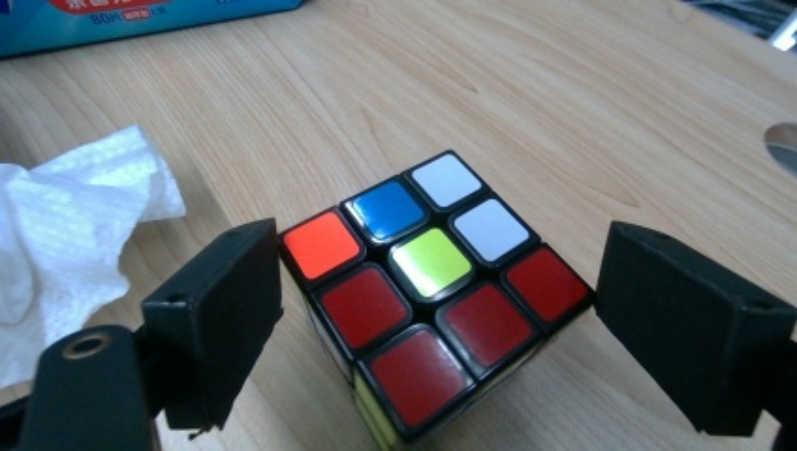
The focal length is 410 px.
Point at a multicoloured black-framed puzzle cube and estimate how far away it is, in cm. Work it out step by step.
Location: (438, 286)
Endpoints: (387, 181), (493, 385)
Apparent span = sqrt((493 - 387)**2 + (385 - 181)**2) = 230 px
Actual span ~ 5.3 cm
Distance from the camera = focal length * actual span / apparent span = 410 * 5.3 / 230 = 9.4 cm
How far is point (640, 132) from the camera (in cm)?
20.6
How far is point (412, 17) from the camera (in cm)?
25.2
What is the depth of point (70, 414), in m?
0.05
